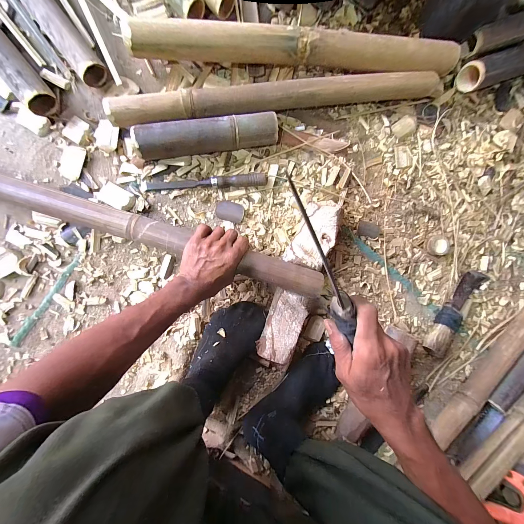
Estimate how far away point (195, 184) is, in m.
0.470
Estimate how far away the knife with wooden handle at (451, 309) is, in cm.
55.9
